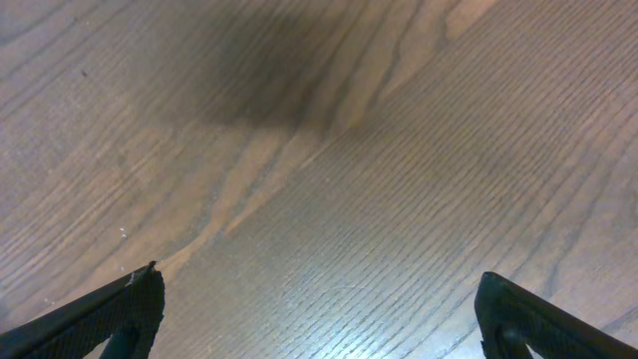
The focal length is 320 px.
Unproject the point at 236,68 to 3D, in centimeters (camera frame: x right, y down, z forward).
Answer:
(-6.1, -8.5, 25.0)

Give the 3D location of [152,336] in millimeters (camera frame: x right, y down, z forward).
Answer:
(-47, 45, 91)

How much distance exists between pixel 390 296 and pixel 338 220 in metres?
0.065

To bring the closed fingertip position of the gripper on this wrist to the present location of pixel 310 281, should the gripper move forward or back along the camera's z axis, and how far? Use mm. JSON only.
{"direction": "forward", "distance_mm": 141}

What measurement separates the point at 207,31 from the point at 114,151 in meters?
0.120

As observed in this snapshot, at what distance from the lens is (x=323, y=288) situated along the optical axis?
235 mm

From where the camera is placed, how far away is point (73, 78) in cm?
26.1

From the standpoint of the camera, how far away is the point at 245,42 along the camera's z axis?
0.821 ft

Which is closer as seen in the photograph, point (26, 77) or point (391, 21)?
point (391, 21)

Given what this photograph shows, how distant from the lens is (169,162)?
25.0cm

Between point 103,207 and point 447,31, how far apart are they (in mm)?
296

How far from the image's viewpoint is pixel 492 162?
0.230m

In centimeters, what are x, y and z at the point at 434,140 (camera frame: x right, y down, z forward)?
(8.5, -2.7, 23.4)

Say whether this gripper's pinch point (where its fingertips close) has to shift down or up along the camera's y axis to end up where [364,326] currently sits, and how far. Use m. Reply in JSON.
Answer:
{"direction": "down", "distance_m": 0.072}

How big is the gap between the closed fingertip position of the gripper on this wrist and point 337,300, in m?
0.149

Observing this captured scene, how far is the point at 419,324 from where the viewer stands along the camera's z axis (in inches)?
8.97

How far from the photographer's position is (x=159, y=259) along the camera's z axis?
9.72 inches

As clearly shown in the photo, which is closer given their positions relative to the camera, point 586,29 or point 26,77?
point 586,29

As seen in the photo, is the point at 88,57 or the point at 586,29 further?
the point at 88,57

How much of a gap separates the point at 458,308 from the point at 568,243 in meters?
0.089

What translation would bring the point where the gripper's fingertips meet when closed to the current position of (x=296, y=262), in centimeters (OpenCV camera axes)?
(-1.4, 2.7, 14.3)

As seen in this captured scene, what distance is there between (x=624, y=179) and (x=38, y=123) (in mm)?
445

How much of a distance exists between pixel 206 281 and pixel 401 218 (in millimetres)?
152

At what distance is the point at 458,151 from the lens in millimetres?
232

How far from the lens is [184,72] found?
0.831 feet
